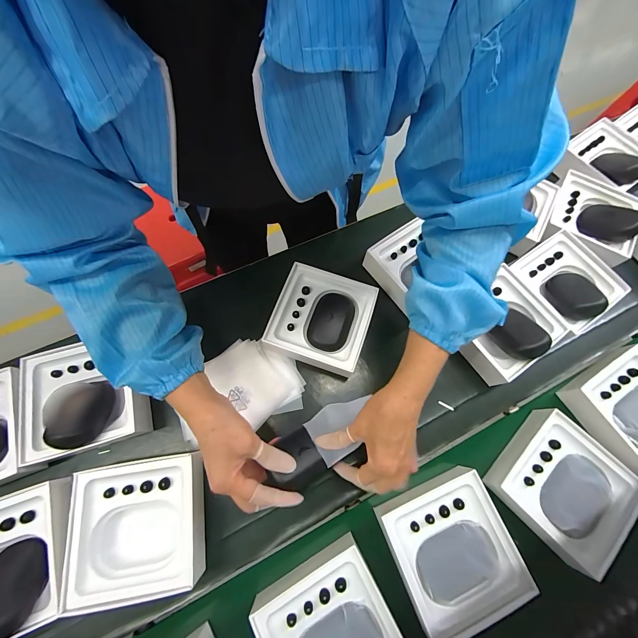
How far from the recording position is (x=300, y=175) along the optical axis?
25.9 cm

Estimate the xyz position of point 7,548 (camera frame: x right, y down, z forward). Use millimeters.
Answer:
(-350, 259, 337)

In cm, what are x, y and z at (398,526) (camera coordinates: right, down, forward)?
(9.5, 24.8, 35.8)

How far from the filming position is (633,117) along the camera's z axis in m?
0.62

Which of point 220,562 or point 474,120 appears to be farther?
point 220,562

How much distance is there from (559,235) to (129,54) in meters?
0.60

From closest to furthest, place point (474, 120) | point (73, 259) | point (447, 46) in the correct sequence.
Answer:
point (447, 46) < point (474, 120) < point (73, 259)

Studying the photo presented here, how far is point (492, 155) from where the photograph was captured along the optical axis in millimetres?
232

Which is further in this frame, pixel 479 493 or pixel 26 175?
pixel 479 493

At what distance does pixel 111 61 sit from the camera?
5.38 inches

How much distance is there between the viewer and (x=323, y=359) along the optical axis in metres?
0.42

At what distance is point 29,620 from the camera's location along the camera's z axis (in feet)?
1.00

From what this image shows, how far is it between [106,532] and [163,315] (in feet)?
0.86

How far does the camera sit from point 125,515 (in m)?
0.36

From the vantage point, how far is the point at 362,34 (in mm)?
156

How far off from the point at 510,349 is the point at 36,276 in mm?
558

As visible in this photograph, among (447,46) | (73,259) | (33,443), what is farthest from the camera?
(33,443)

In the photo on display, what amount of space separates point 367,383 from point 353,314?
0.13m

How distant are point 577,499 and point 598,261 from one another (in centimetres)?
35.5

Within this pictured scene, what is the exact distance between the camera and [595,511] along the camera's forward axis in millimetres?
373

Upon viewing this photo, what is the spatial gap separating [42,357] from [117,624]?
335mm

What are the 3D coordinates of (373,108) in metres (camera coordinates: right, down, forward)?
(0.036, -0.138, 0.197)

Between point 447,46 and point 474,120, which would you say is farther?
point 474,120
